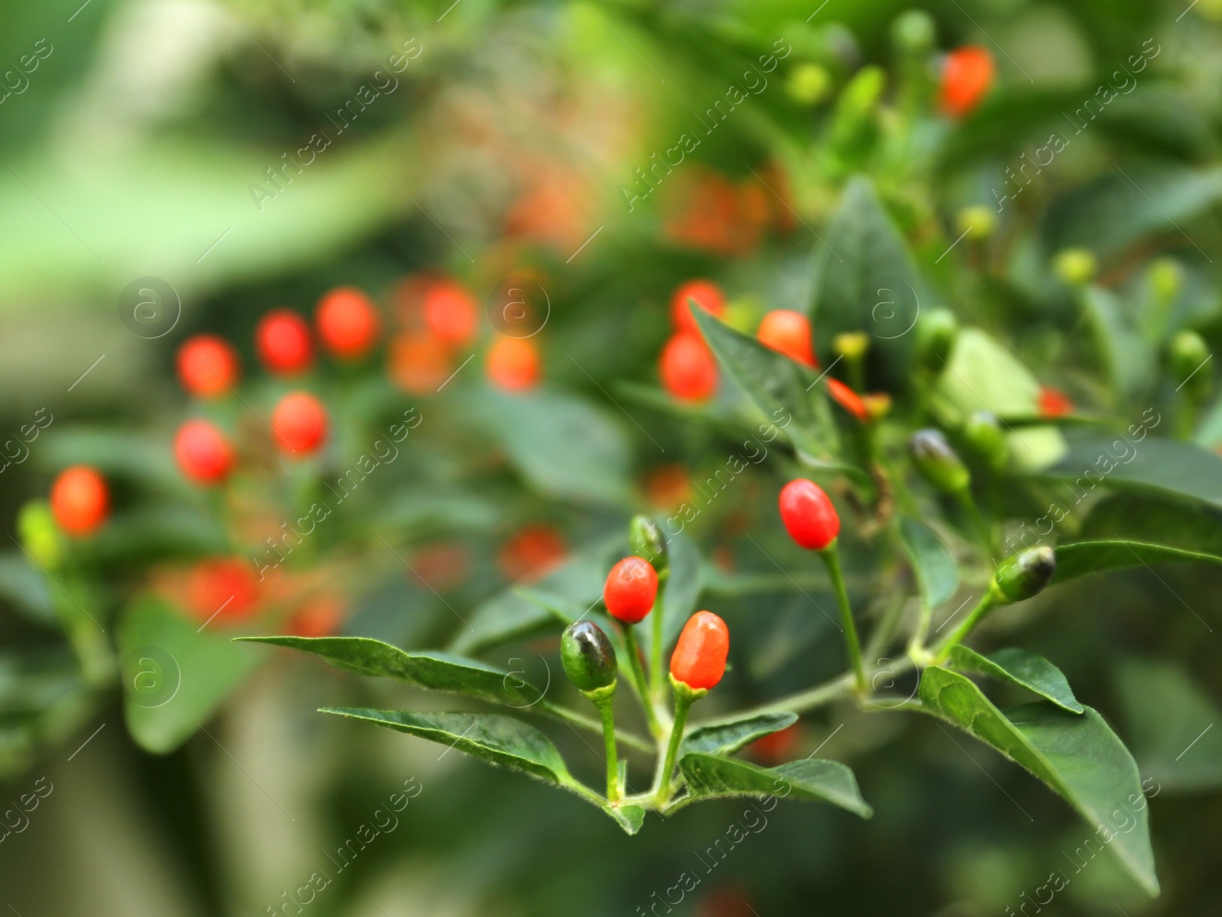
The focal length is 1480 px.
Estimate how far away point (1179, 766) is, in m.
0.27
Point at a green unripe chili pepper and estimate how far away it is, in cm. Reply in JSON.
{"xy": [594, 686], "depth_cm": 20.9}
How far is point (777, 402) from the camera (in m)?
0.24
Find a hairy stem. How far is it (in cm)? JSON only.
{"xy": [845, 616], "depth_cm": 22.2}
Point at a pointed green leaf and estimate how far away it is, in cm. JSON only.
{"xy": [497, 749], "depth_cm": 19.7}
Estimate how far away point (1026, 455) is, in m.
0.26
